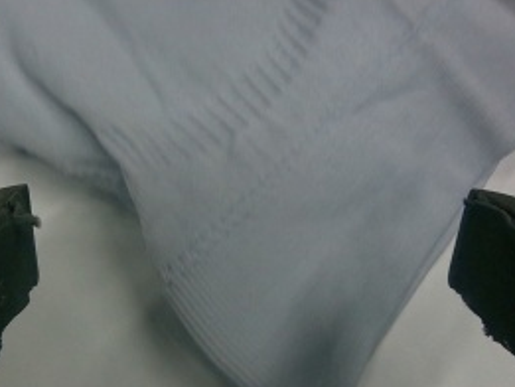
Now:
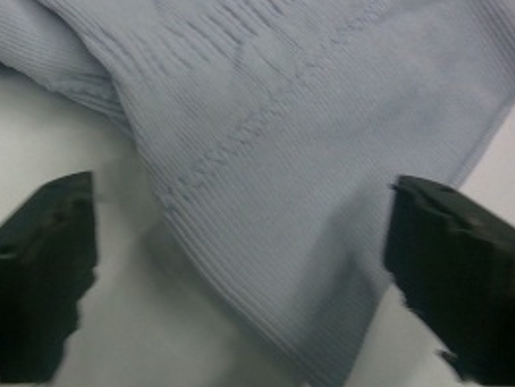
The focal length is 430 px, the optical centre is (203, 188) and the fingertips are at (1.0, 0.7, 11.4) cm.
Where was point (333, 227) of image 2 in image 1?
[319, 299]
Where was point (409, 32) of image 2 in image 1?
[386, 119]
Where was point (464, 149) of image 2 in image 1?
[441, 222]
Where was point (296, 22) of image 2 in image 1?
[283, 113]
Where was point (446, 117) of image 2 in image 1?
[423, 193]
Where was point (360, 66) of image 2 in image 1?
[341, 151]
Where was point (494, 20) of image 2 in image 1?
[463, 106]
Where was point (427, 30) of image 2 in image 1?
[402, 116]
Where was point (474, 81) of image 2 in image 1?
[448, 160]
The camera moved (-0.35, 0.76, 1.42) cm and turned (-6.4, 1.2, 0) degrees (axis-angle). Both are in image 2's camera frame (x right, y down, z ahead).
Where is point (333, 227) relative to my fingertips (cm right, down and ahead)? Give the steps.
In image 1: (319, 299)
Lens distortion: small
Corrected for the turn = (319, 299) rotated by (6.4, -1.2, 0) degrees = (307, 249)
Disparity in x = 307 - 333 = -26 px
Pixels from centre = 307 - 203 = 104 px
Depth = (focal length · move right - pixels from centre · move ahead) / disparity = (430 · (-0.35) - 104 · 1.42) / (-26) = (-150.5 - 147.68) / (-26) = -298.18 / (-26) = 11.5 cm
Right of the camera = (x - centre x) · depth / focal length = (333 - 203) · 11.5 / 430 = 3.5 cm
Down from the camera = (y - centre y) · depth / focal length = (227 - 188) · 11.5 / 430 = 1.0 cm
Offset = (right, down, depth) - fingertips = (3.5, 1.0, 11.5) - (1.0, 0.7, 11.4) = (2.5, 0.3, 0.1) cm
Would closing now pinch that exact spot? maybe
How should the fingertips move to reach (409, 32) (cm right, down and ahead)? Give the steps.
In image 1: (386, 119)
Lens distortion: small
Corrected for the turn = (386, 119) rotated by (6.4, -1.2, 0) degrees = (380, 69)
Disparity in y = 69 - 32 = 37 px
Pixels from centre = 69 - 188 = -119 px
Depth = (focal length · move down - pixels from centre · move ahead) / disparity = (430 · 0.76 - (-119) · 1.42) / 37 = (326.8 - (-168.98)) / 37 = 495.78 / 37 = 13.4 cm
Right of the camera = (x - centre x) · depth / focal length = (409 - 203) · 13.4 / 430 = 6.4 cm
Down from the camera = (y - centre y) · depth / focal length = (32 - 188) · 13.4 / 430 = -4.9 cm
Offset = (right, down, depth) - fingertips = (6.4, -4.9, 13.4) - (1.0, 0.7, 11.4) = (5.4, -5.6, 2.0) cm
Would closing now pinch that exact spot? no
